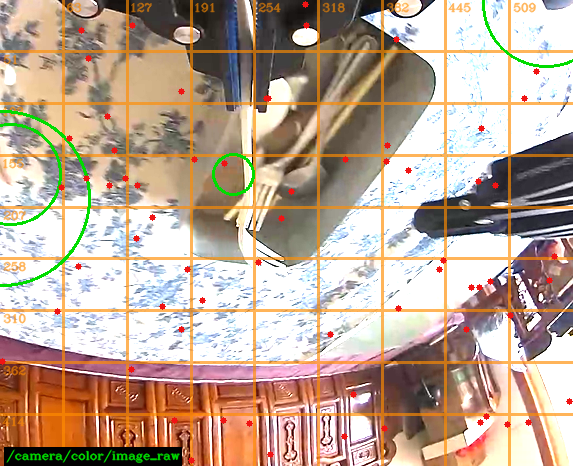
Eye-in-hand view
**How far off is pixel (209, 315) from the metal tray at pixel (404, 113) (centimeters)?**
37.7

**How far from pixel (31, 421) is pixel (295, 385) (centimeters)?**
113.8

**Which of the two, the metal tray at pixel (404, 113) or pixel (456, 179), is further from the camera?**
pixel (456, 179)

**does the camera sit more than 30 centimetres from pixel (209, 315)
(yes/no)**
Yes.

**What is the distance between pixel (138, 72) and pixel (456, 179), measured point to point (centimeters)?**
35.9

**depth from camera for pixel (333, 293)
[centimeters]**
49.7

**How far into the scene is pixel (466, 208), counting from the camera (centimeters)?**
15.0

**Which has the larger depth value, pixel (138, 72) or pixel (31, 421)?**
pixel (31, 421)

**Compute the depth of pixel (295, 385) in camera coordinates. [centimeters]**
144.3

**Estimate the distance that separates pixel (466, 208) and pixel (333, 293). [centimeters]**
36.3

